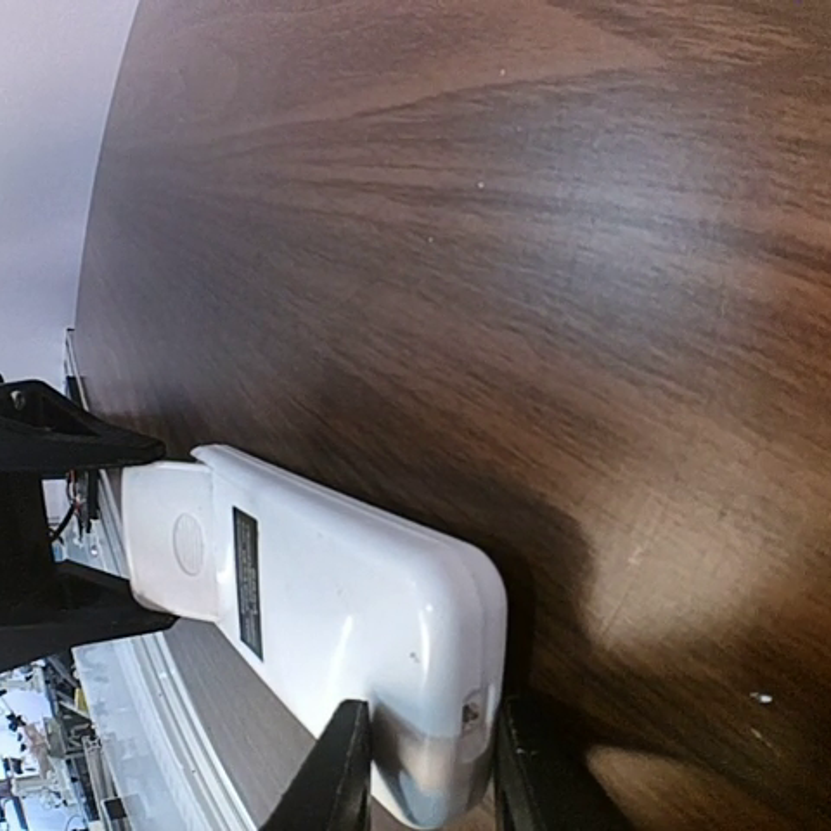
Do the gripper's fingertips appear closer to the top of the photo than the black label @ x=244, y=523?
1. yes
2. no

2.

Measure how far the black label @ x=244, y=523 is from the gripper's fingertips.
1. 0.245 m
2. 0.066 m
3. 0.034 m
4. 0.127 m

2.

